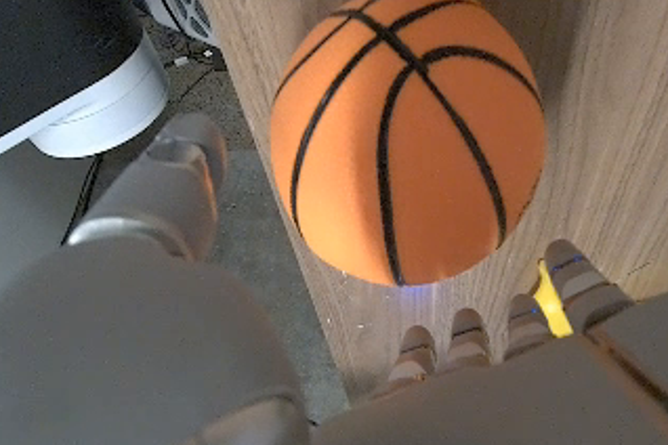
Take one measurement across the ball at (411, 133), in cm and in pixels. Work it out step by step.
Actual size ≈ 10.2 cm
Edge pixels: (272, 133), (543, 133)
Size in the image = 543 - 272 = 271 px
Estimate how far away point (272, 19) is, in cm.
22.5
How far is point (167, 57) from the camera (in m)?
1.178
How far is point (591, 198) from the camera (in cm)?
32.0
